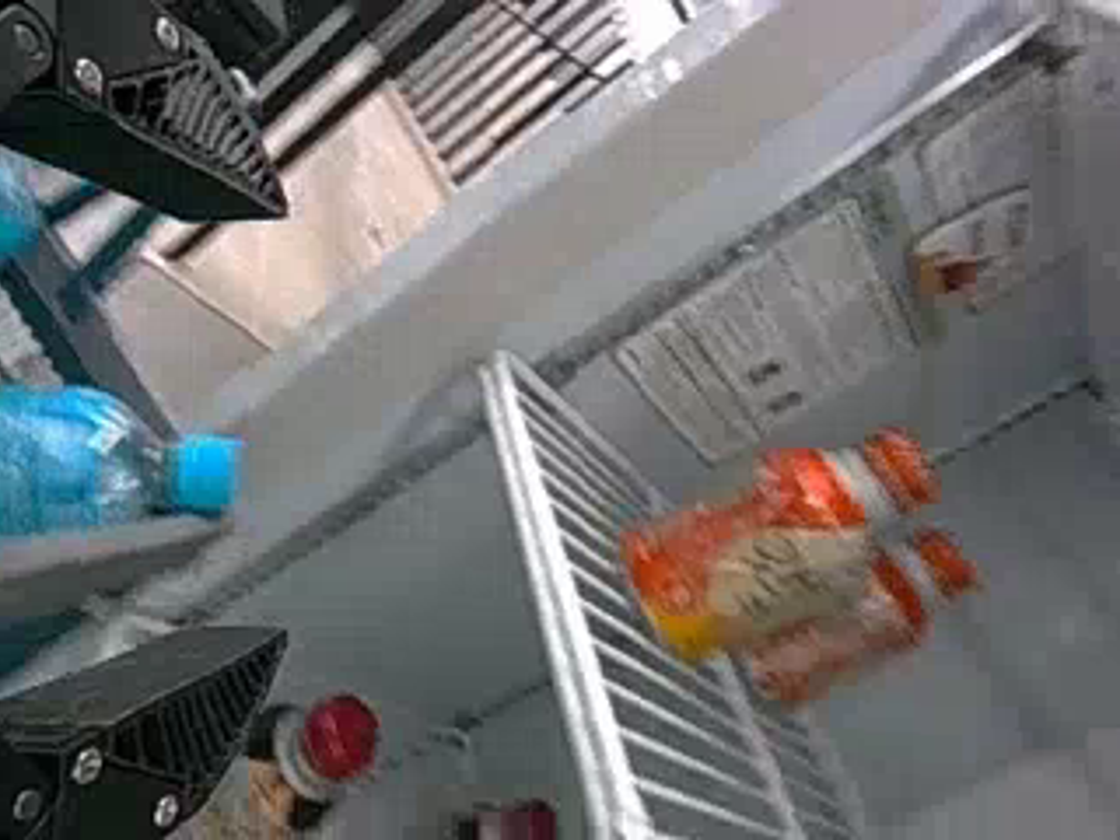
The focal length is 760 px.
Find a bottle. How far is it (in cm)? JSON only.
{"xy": [747, 568], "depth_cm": 30.6}
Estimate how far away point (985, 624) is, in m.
0.503
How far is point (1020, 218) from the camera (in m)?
0.402
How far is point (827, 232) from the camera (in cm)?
38.4
